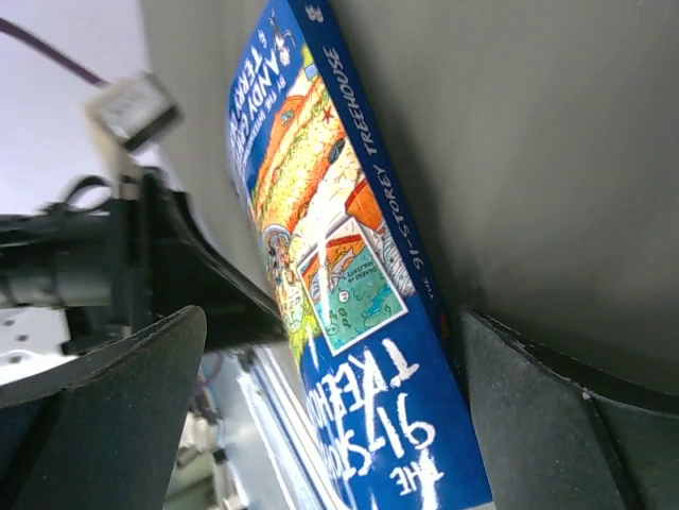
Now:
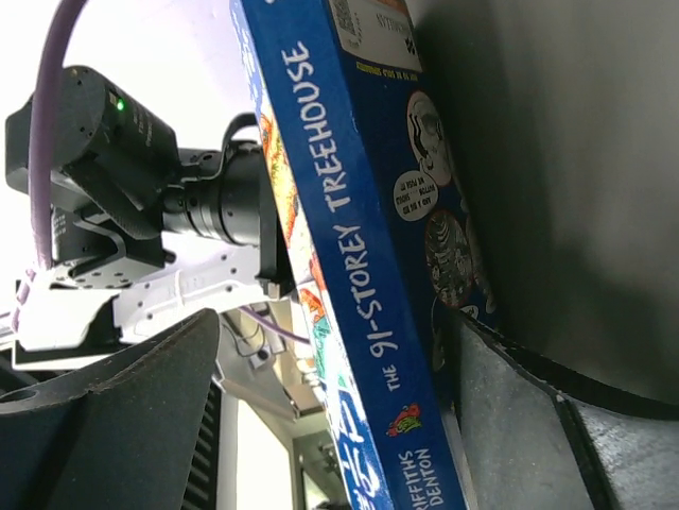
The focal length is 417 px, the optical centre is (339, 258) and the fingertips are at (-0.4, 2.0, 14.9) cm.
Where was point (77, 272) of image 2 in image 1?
out of view
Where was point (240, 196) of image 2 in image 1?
[81, 252]
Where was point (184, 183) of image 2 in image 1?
[3, 249]
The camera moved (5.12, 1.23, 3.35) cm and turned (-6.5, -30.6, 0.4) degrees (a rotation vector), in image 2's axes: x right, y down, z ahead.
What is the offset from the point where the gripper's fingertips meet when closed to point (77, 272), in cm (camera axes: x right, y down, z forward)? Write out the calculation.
Match in image 1: out of view, so can't triangulate
Depth ≈ 27.2 cm
Right of the camera ≈ -17.3 cm
Down from the camera ≈ 0.9 cm
Offset = (right, down, depth) − fingertips = (-17.3, 0.9, 27.2) − (-0.4, 2.0, 14.9) = (-16.9, -1.1, 12.3) cm
Would closing now pinch that exact spot? no
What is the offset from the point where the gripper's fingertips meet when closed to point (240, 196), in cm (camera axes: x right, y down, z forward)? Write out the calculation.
Match in image 1: (81, 252)
Lens distortion: small
Corrected for the turn = (81, 252) rotated by (6.5, 30.6, -0.4) degrees = (330, 209)
Shift in x = 330 − 240 = 90 px
Pixels from centre = 330 − 339 = -9 px
Depth = (focal length × move right − pixels from centre × move ahead) / shift = (417 × 5.12 − (-9) × 3.35) / 90 = (2135.04 − (-30.15)) / 90 = 2165.19 / 90 = 24.1 cm
Right of the camera = (x − centre x) × depth / focal length = (240 − 339) × 24.1 / 417 = -5.7 cm
Down from the camera = (y − centre y) × depth / focal length = (196 − 258) × 24.1 / 417 = -3.6 cm
Offset = (right, down, depth) − fingertips = (-5.7, -3.6, 24.1) − (-0.4, 2.0, 14.9) = (-5.3, -5.6, 9.2) cm
Would closing now pinch that exact spot? no
